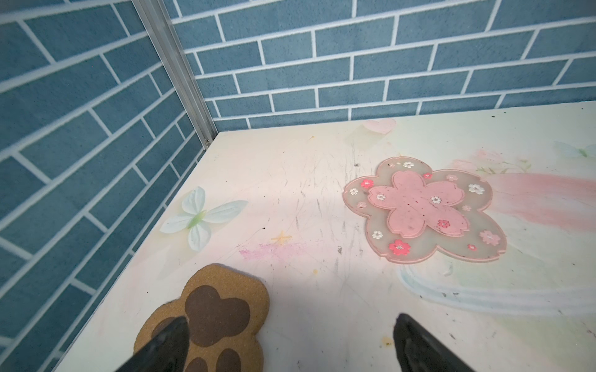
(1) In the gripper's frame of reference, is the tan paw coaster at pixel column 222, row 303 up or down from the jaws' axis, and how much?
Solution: Move 83 mm down.
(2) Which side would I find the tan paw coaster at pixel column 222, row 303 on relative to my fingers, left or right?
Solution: Left, that's it.
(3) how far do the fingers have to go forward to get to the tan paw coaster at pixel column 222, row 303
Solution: Looks like 70 mm.
